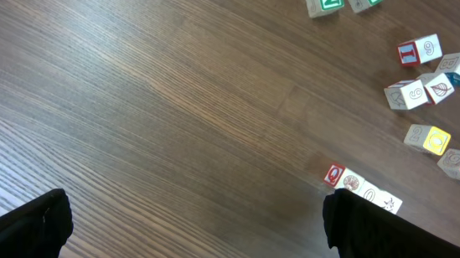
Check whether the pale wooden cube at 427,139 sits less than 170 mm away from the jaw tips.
No

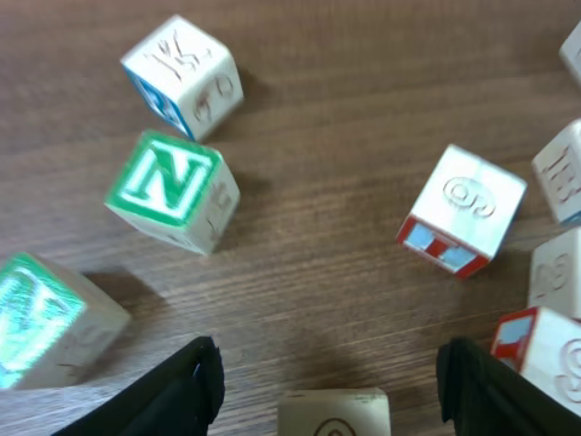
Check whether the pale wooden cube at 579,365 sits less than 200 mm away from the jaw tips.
Yes

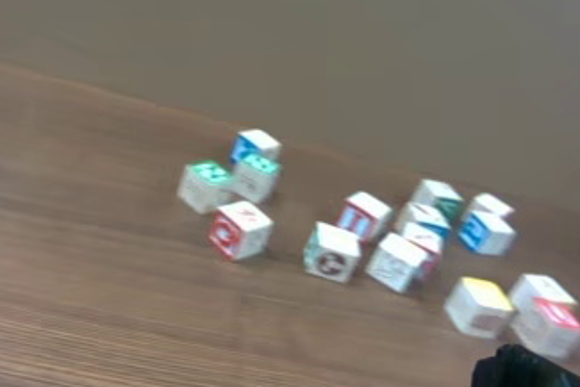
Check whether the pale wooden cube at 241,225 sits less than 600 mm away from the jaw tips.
Yes

